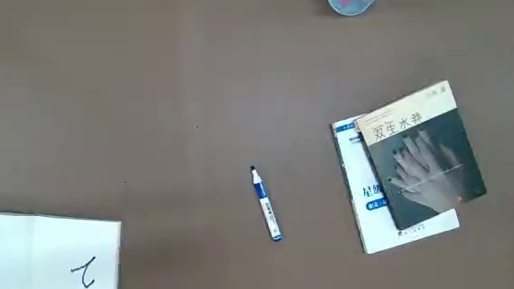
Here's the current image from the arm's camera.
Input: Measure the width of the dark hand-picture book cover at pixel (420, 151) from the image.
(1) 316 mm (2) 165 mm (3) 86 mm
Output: 2
